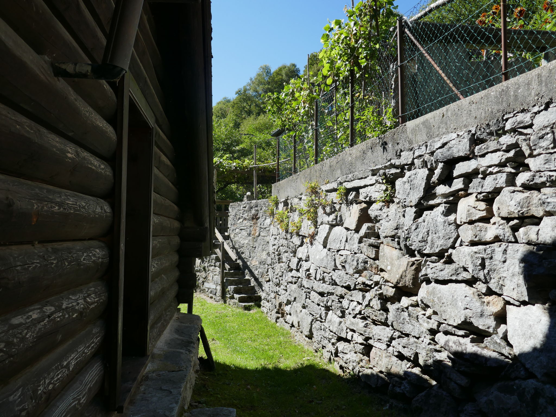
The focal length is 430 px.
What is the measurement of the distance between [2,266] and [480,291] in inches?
128

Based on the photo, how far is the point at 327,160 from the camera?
631cm

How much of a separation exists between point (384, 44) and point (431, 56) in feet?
4.06

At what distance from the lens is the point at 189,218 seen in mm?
5258

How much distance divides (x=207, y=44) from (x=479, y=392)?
3395 mm

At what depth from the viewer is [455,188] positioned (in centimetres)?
359

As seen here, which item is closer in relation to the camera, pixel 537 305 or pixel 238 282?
pixel 537 305

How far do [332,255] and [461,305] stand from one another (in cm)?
260

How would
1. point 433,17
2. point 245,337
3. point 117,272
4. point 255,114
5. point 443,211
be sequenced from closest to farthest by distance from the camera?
point 117,272
point 443,211
point 433,17
point 245,337
point 255,114

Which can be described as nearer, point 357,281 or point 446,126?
point 446,126

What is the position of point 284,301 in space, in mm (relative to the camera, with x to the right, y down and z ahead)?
(123, 1786, 8227)

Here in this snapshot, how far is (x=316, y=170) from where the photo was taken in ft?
22.3

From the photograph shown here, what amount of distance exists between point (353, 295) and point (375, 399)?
124cm

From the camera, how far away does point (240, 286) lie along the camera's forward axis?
1089 centimetres

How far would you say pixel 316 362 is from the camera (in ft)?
19.9

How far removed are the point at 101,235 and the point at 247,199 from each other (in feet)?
33.8

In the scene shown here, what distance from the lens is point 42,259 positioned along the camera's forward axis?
1.41 meters

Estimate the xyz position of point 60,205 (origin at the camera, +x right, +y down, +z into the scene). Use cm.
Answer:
(-79, -1, 154)

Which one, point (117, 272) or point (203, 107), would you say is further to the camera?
point (203, 107)

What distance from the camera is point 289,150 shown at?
9047 millimetres

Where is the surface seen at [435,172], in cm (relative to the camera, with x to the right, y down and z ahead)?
(142, -32, 384)

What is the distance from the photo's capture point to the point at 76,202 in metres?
1.71

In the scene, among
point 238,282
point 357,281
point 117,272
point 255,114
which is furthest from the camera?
point 255,114
